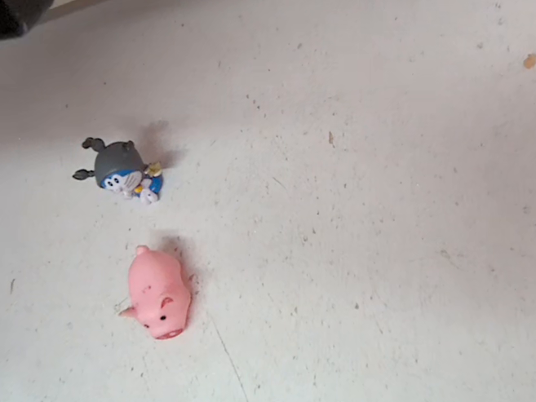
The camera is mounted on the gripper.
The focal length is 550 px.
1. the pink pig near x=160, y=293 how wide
Roughly 3.5 cm.
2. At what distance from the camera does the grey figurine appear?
That's 33.2 cm.
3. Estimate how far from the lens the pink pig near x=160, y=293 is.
I'd say 30.8 cm.
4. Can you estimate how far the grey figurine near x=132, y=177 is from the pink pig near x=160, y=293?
Around 6.9 cm.
